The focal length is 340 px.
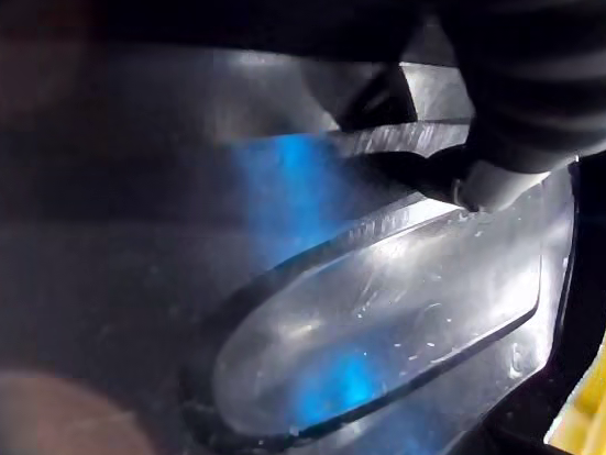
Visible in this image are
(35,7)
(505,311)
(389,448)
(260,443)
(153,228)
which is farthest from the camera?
(505,311)

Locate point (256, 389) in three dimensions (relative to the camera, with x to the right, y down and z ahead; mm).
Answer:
(-15, 53, 111)

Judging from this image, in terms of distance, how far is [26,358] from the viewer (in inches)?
3.27

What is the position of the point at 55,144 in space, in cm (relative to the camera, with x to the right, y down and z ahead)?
(-5.4, -1.8, 8.1)

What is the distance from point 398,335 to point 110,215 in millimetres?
113

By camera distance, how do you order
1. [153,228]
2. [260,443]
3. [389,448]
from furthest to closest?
[389,448] → [260,443] → [153,228]

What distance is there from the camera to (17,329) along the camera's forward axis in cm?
8.1

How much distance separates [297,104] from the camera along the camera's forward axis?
0.10m

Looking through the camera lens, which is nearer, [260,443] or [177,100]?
[177,100]

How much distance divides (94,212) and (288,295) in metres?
0.06

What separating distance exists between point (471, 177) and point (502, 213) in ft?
0.28

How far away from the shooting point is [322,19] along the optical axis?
78mm

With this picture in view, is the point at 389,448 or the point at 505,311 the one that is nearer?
the point at 389,448

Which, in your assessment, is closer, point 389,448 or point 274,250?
point 274,250

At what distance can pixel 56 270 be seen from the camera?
0.277 feet

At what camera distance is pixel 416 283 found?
0.14 m

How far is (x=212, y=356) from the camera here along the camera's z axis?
10.3cm

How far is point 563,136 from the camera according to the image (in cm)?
6.4

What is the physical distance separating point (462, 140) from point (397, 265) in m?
0.06

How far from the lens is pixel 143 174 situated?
8.9 cm

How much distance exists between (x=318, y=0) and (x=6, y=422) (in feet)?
0.38

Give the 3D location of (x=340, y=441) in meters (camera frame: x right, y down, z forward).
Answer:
(0.015, 0.084, 0.131)

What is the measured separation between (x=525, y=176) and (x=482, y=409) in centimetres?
14.3
